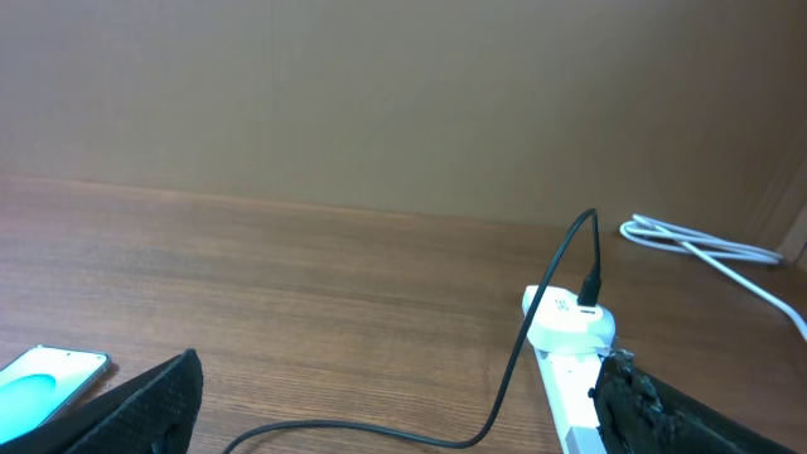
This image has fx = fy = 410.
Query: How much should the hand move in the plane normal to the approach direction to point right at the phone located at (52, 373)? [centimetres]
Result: Shift 25.9 cm to the left and 15.4 cm down.
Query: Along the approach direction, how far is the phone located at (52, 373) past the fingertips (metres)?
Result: 0.154 m or so.
